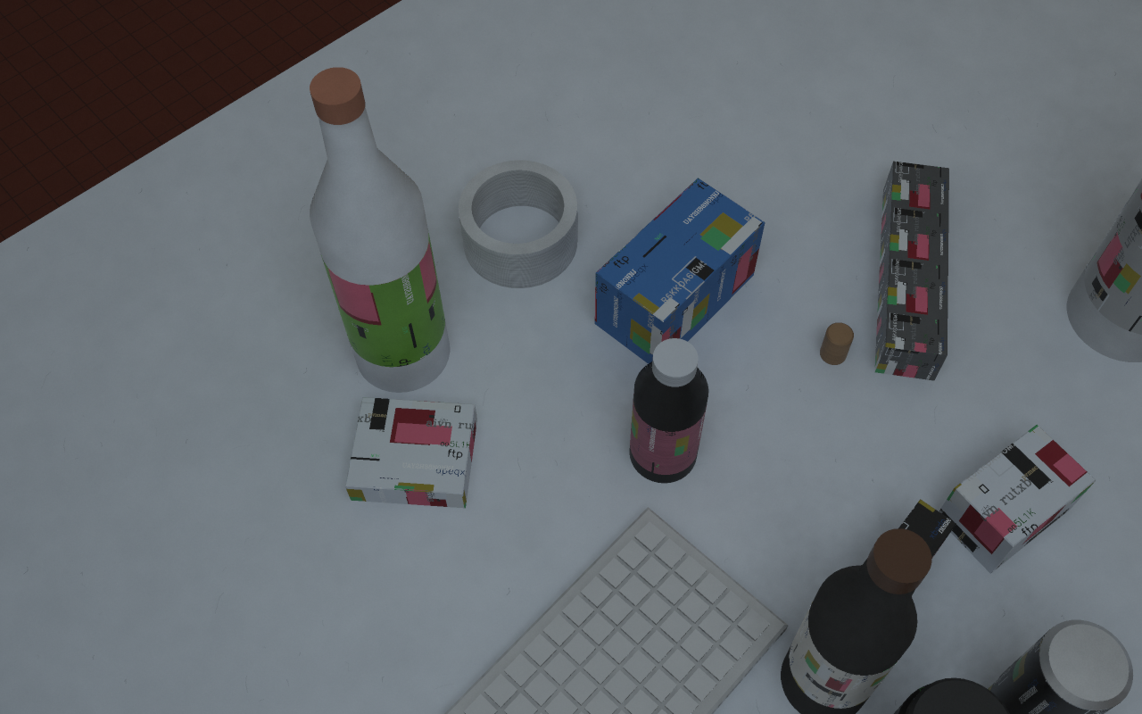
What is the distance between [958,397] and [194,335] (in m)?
0.613

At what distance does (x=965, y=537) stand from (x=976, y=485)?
0.153ft

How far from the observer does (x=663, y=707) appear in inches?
30.93

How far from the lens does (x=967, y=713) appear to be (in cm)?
66.1

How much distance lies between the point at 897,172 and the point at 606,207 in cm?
24.7

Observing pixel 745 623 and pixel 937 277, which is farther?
pixel 937 277

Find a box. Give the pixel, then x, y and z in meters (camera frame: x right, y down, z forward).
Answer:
(677, 270), at (0.081, -0.066, 0.895)

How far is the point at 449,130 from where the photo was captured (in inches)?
42.00

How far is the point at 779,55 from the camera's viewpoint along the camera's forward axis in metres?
1.111

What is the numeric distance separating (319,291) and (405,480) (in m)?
0.207

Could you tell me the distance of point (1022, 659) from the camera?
0.721 metres

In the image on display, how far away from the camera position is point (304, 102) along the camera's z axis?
1086mm

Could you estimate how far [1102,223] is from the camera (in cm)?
100.6

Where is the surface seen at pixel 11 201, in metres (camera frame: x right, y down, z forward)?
(-0.885, -0.246, 1.856)

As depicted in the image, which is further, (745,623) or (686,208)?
(686,208)

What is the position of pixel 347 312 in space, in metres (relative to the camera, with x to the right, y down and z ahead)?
(-0.161, -0.032, 0.844)

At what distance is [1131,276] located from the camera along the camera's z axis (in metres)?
0.864

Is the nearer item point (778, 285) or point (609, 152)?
point (778, 285)
